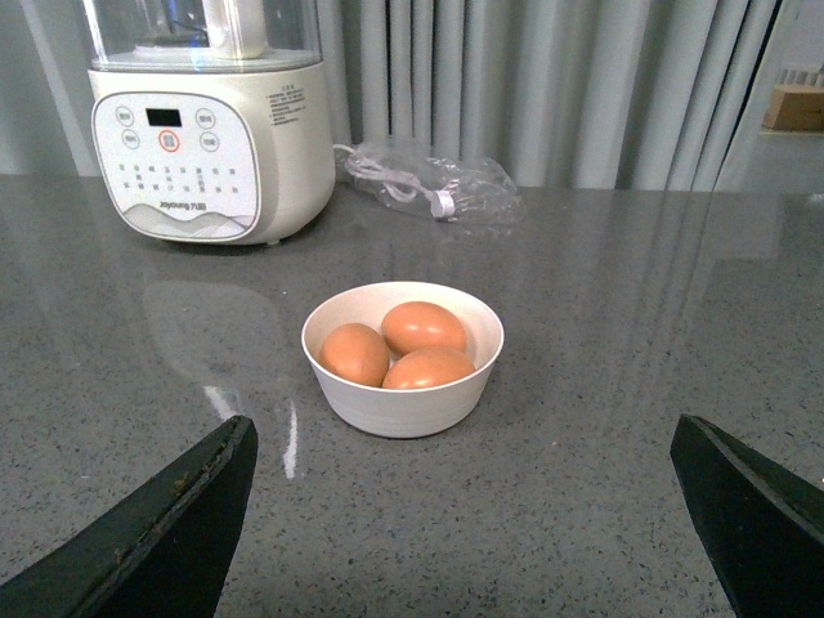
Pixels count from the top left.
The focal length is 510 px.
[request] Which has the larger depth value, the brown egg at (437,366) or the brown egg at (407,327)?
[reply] brown egg at (407,327)
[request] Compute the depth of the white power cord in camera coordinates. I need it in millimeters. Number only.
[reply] 654
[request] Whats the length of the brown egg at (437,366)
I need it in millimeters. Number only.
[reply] 47
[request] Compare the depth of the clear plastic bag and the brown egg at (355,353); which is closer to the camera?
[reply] brown egg
